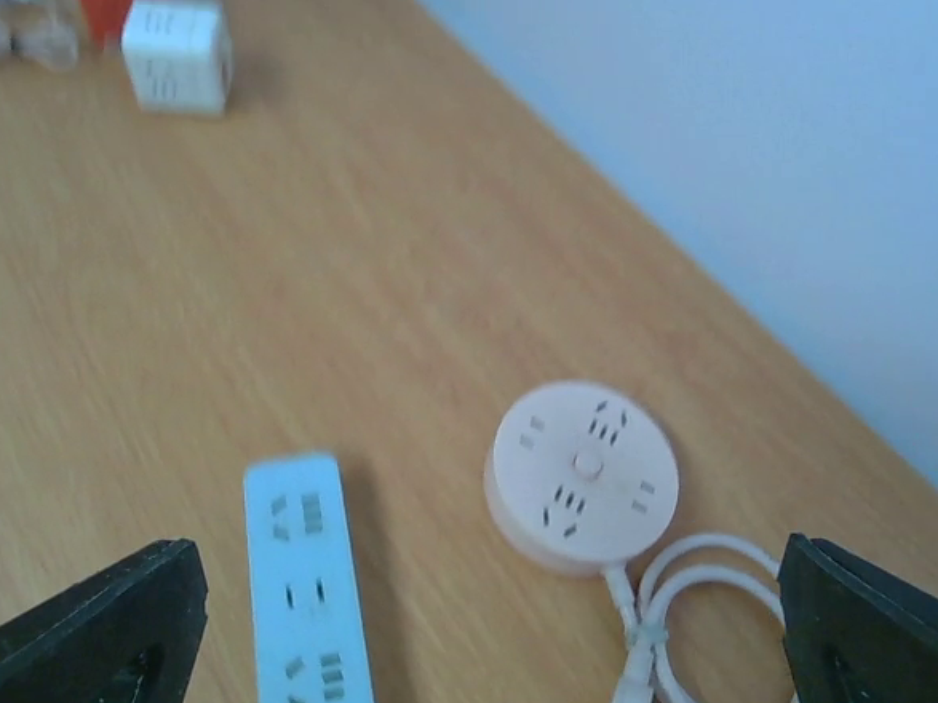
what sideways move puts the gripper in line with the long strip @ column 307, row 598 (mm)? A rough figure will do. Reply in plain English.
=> 80 millimeters left, more or less.
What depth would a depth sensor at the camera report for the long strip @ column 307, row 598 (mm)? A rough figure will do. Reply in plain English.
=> 273 millimeters from the camera.
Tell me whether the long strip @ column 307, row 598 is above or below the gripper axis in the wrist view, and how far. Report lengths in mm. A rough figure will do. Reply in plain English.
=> Shift 143 millimeters down to line up.
